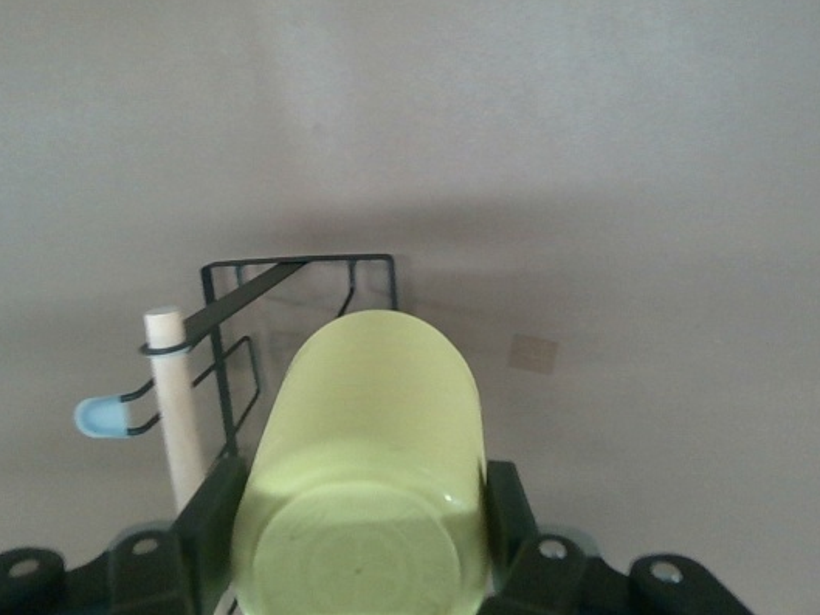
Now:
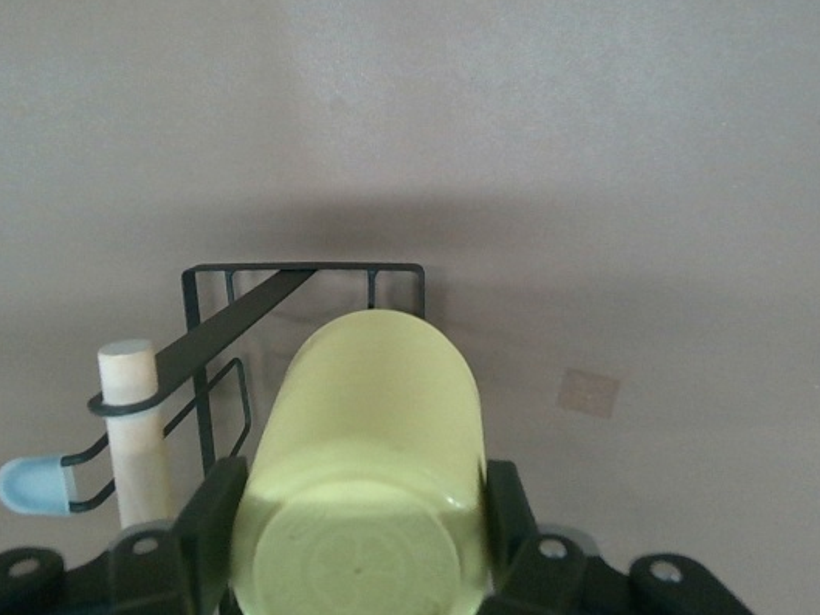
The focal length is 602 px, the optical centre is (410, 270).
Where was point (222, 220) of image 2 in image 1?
[231, 224]
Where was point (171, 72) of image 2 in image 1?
[186, 107]
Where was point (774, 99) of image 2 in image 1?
[666, 110]
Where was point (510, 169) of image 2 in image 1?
[459, 174]
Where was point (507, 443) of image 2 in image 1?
hidden
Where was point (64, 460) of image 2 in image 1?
[121, 398]
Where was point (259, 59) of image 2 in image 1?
[255, 94]
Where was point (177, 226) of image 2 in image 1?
[195, 231]
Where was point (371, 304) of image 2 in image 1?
[352, 288]
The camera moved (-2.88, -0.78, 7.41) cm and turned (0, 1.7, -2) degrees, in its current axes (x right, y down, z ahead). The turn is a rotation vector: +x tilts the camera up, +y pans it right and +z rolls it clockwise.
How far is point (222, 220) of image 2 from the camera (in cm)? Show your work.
Match in image 1: (231, 224)
Lens distortion: small
With the camera's turn undone = (231, 224) rotated by (0, -1.7, 2) degrees = (213, 217)
Disparity in x = 213 - 222 = -9 px, too small to triangulate
Depth by eye: about 32.4 cm
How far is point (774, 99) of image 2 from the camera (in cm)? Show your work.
Match in image 1: (666, 110)
Lens distortion: small
With the camera's turn undone = (666, 110) rotated by (0, -1.7, 2) degrees = (650, 121)
Disparity in x = 650 - 774 = -124 px
Pixels from centre = 650 - 410 = 240 px
Depth = (focal length * move right - pixels from centre * move ahead) / disparity = (602 * (-2.88) - 240 * 7.41) / (-124) = (-1733.76 - 1778.4) / (-124) = -3512.16 / (-124) = 28.3 cm
